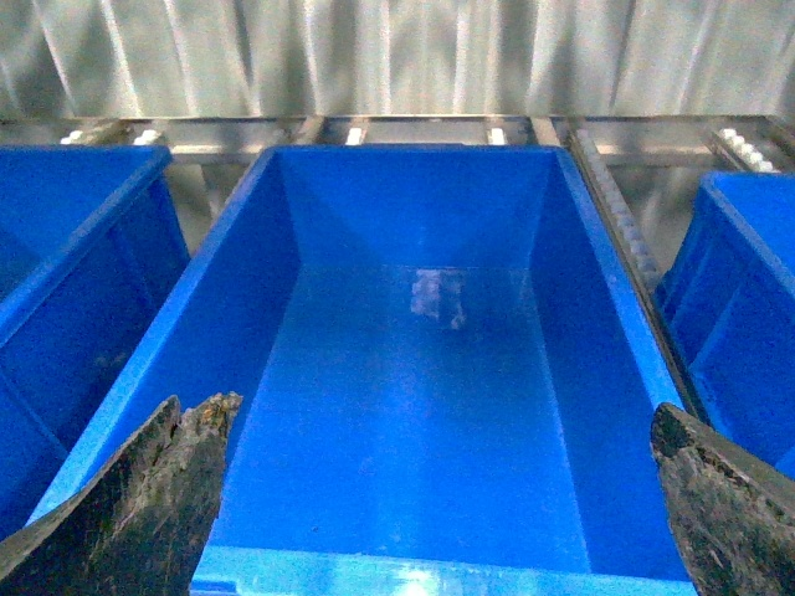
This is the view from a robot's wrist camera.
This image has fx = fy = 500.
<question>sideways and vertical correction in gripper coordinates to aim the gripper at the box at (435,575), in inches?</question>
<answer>0.3 in right, 5.8 in down</answer>
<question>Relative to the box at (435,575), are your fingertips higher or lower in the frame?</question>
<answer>Higher</answer>
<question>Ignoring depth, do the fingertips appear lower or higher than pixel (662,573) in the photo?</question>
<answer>Higher</answer>
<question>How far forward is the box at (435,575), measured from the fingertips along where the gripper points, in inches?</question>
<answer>About 2.2 in</answer>
